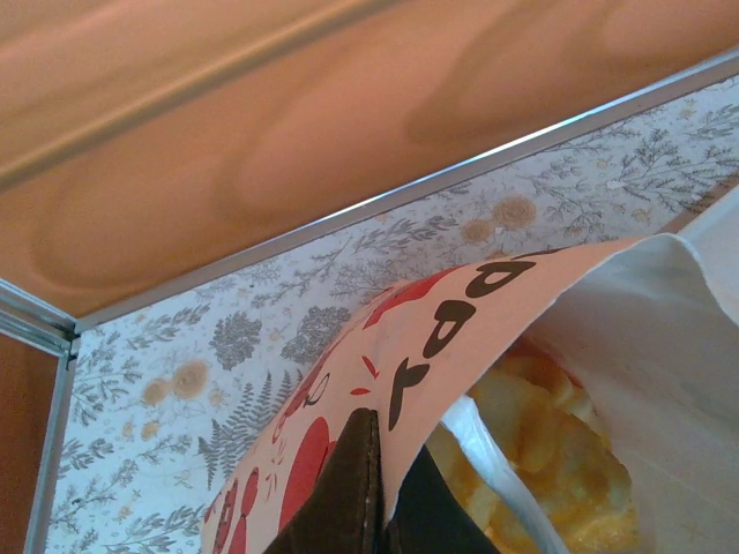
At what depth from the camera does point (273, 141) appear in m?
0.440

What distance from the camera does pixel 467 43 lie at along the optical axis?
0.405m

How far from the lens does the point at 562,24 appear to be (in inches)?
16.12

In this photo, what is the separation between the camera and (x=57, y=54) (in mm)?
337

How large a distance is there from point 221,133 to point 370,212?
0.556 feet

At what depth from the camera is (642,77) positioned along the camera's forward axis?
47.1 centimetres

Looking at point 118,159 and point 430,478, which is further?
point 118,159

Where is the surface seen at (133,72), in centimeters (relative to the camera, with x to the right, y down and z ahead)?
(-19.1, -16.4, 36.0)

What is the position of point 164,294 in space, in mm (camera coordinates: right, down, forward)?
(-240, 22, 524)

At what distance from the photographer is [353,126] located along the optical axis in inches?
17.54

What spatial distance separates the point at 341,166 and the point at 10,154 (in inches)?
11.68

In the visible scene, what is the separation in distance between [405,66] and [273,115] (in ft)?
0.428

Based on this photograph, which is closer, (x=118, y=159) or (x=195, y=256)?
(x=118, y=159)

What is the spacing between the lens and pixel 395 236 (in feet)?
1.511

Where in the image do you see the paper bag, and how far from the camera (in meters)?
(462,335), 0.084 meters

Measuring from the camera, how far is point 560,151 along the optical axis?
0.451m

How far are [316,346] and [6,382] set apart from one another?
36.7 centimetres

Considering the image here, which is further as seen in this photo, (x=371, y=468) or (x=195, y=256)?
(x=195, y=256)
